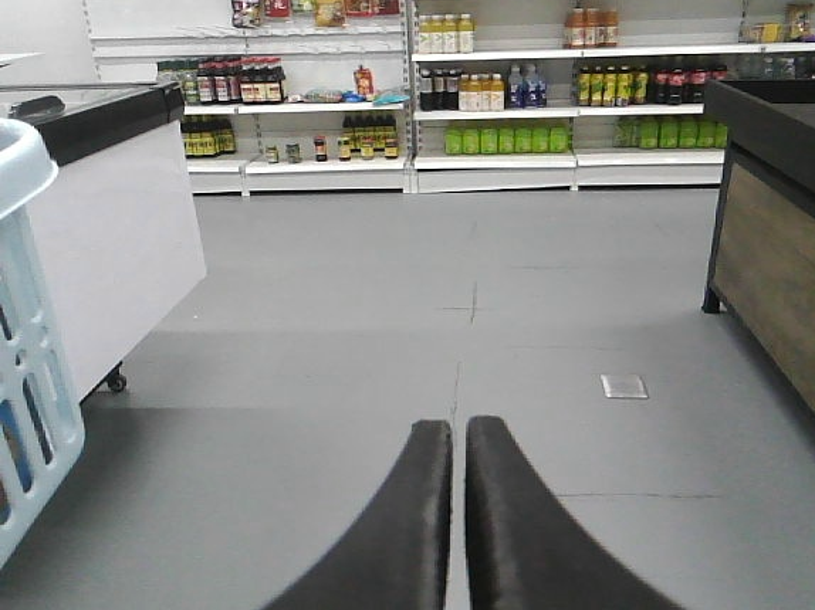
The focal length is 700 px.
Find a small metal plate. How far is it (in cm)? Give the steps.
Pixel: (616, 385)
Edge pixels: (602, 386), (645, 386)
Size in pixels = 645 − 602 = 43 px
Real size ≈ 11.7 cm
Depth = focal length × real size / size in pixels = 700 × 11.7 / 43 = 190.5 cm
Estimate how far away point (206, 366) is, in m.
2.127
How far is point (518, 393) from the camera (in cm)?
193.9
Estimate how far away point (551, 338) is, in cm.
224.6
